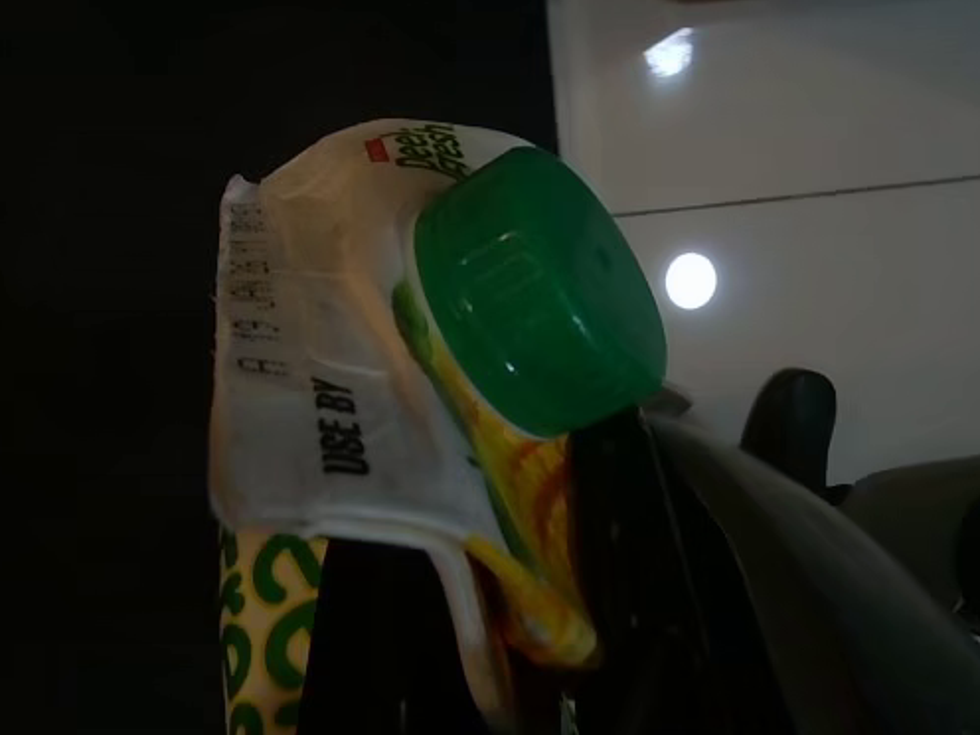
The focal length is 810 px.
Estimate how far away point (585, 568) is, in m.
0.070
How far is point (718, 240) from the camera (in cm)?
58.1
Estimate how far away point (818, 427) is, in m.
0.560
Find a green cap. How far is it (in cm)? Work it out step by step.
Pixel: (532, 281)
Opposite edges: (476, 172), (599, 418)
Size in pixels = √((599 - 476)² + (418 - 172)²) = 275 px
Real size ≈ 2.5 cm
Distance = focal length × real size / size in pixels = 810 × 2.5 / 275 = 7.4 cm
